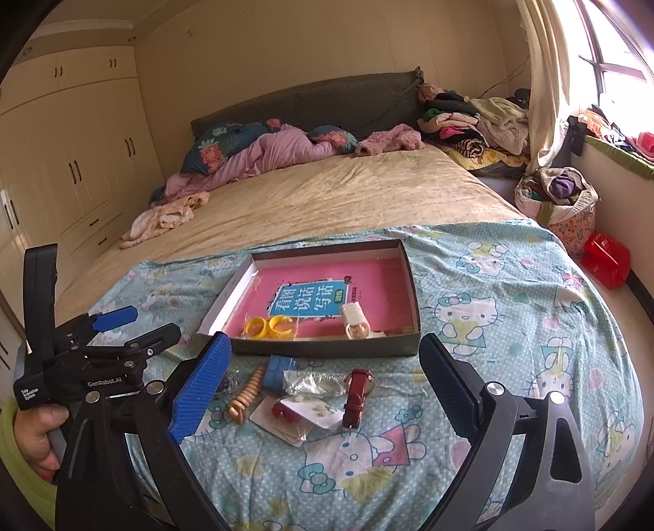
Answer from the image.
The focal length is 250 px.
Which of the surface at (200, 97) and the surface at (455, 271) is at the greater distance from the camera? the surface at (200, 97)
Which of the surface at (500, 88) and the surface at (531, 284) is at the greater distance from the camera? the surface at (500, 88)
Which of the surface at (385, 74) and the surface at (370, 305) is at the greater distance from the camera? the surface at (385, 74)
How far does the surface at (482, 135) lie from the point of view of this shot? about 4.0 ft
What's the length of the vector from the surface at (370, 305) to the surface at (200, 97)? about 8.9 ft
